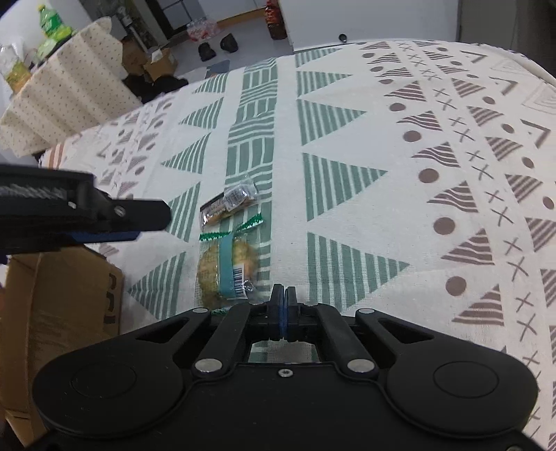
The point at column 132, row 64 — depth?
about 139.0 centimetres
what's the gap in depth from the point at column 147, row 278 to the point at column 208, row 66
about 121.8 centimetres
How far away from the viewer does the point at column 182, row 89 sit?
about 39.0 centimetres
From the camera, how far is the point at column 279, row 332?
about 9.5 centimetres
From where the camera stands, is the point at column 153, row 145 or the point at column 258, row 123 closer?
the point at column 258, row 123
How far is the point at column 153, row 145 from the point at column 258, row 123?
about 16.8 centimetres
